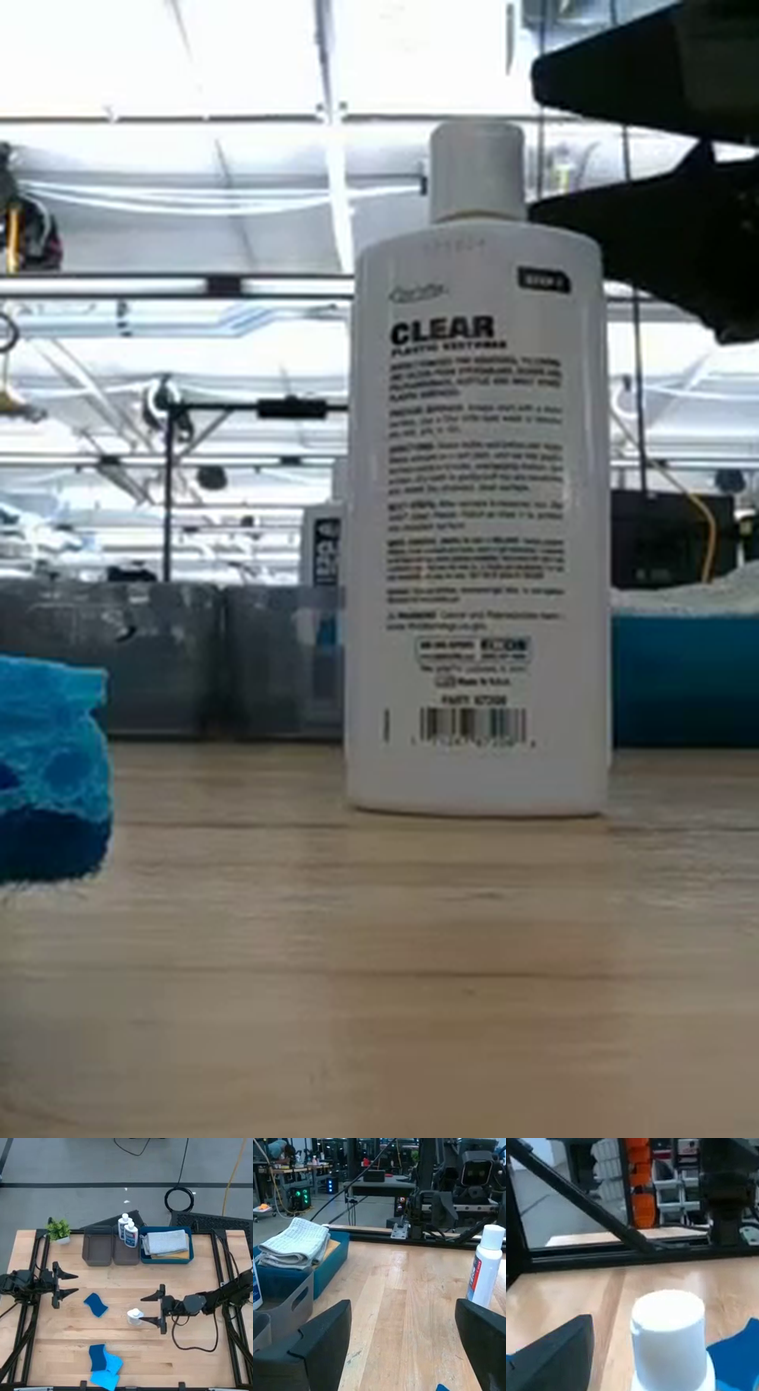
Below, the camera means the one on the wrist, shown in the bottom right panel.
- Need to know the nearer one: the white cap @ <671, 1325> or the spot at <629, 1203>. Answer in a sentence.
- Pretty sure it's the white cap @ <671, 1325>.
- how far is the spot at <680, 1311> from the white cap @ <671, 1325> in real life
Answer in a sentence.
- My estimate is 0.8 centimeters.
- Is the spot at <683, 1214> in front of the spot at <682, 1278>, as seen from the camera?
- no
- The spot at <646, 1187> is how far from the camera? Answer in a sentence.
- That's 252.5 centimeters.
